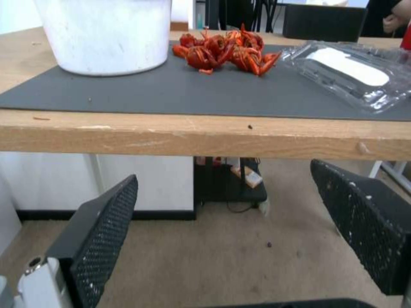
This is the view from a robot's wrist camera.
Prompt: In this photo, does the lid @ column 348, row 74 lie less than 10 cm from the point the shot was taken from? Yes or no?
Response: No.

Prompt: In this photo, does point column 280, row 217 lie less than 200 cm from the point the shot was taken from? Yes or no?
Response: Yes.

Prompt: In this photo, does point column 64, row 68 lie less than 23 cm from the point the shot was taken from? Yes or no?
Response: No.

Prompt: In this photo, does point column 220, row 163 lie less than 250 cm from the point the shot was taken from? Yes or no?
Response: Yes.

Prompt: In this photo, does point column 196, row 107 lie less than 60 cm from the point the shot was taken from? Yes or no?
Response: Yes.

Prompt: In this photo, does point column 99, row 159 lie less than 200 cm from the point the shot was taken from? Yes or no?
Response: Yes.

